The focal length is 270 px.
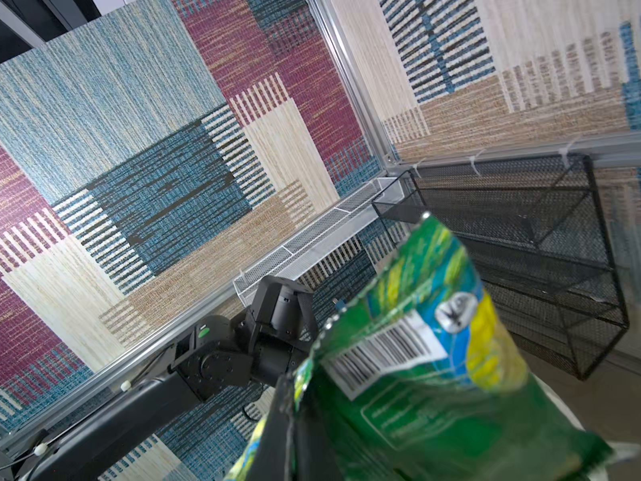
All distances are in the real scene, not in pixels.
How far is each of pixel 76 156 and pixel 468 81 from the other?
0.718 meters

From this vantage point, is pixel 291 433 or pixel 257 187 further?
pixel 257 187

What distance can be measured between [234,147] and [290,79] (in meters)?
0.200

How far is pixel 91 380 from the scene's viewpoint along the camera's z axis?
52.5 centimetres

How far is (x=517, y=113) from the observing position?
1.484 feet

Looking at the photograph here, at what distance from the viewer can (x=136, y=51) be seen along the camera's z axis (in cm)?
48.6

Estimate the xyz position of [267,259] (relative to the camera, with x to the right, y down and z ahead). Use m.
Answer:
(-0.128, 0.043, 0.632)

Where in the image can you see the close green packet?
(432,375)

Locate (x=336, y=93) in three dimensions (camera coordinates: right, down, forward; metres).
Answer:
(0.036, -0.340, 0.675)

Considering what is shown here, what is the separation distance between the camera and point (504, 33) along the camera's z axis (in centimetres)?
40.1

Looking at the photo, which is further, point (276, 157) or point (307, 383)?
point (276, 157)

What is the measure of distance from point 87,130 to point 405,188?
685 mm

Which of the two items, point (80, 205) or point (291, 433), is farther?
point (80, 205)

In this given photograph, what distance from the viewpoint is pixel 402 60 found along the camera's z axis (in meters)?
0.548

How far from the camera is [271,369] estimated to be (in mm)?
320

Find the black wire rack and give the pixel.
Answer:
[515, 257]

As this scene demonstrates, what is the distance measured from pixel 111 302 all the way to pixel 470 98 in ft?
2.567

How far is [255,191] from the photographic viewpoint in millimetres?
627

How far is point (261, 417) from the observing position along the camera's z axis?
2.370 ft
